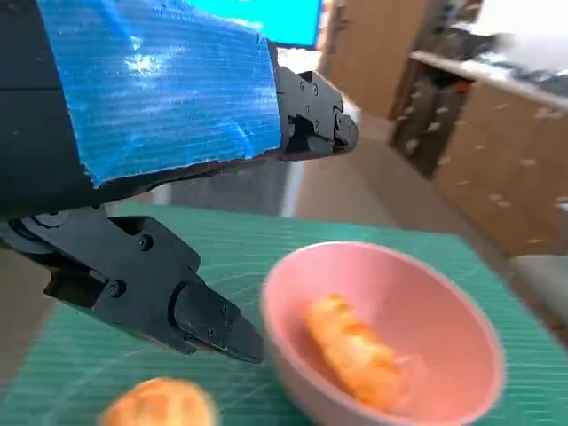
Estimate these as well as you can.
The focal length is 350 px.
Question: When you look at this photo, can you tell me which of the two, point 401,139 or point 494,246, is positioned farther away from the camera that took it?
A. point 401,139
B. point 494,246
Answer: A

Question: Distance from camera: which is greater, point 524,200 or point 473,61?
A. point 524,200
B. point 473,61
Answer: B

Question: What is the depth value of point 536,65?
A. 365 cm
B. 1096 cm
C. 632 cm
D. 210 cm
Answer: D

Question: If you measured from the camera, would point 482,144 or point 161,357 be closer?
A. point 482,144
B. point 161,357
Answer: B

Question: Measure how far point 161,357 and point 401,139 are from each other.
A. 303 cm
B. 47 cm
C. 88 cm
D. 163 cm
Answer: A

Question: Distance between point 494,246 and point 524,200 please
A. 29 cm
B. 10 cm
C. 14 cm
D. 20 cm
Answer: A

